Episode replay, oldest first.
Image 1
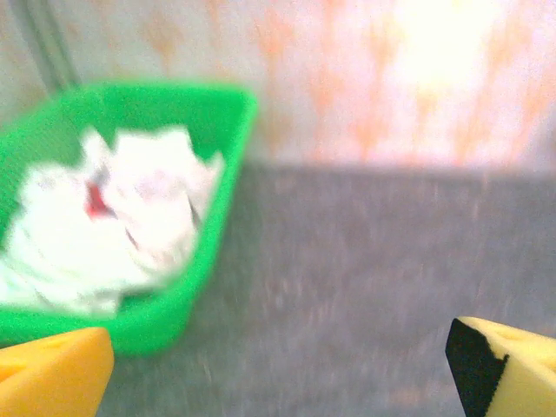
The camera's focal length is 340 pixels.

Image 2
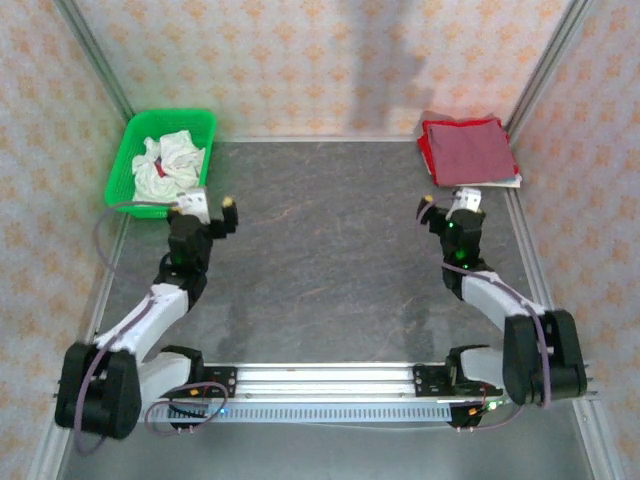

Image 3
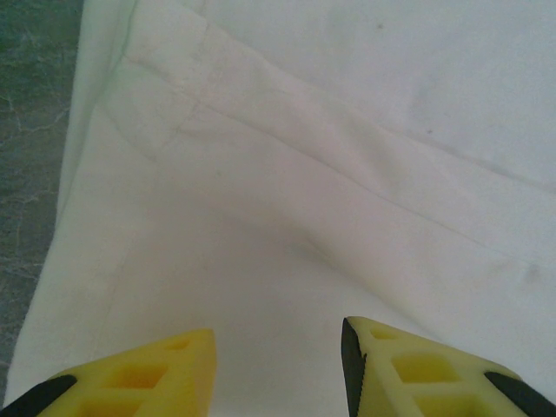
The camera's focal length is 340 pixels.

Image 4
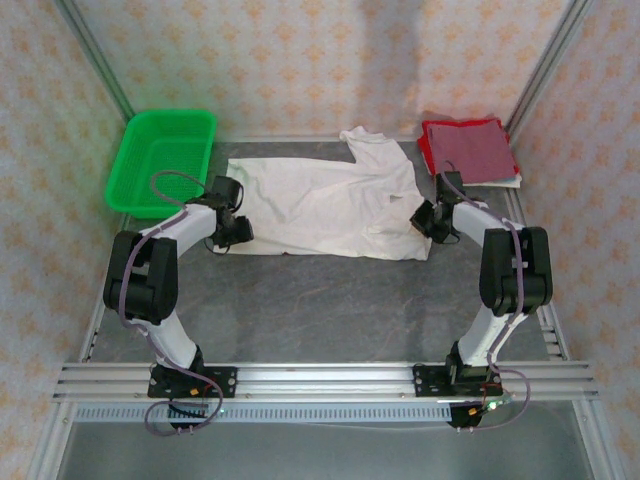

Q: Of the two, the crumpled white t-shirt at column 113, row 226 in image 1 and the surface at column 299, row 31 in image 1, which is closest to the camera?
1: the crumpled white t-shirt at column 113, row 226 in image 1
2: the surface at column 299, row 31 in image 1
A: 1
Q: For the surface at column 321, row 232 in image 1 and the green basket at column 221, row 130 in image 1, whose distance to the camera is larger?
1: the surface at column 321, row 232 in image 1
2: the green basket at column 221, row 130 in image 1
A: 2
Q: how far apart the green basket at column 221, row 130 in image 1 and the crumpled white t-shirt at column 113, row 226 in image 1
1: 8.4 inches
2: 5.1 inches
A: 1
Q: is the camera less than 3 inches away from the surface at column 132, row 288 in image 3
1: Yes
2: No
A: 2
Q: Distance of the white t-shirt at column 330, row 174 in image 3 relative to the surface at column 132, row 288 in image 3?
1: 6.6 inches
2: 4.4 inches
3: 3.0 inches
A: 3
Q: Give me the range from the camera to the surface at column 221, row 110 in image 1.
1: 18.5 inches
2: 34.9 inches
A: 1
